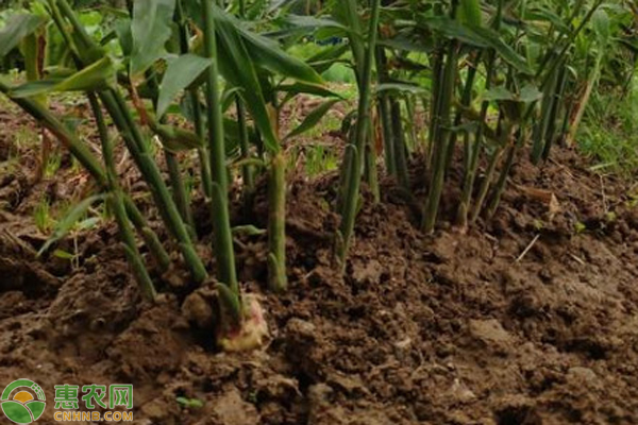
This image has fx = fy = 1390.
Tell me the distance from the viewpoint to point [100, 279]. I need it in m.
approximately 1.57 meters
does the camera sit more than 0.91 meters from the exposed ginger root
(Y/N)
Y
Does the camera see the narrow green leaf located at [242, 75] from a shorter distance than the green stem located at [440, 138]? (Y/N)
Y
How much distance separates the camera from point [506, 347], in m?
approximately 1.51 meters
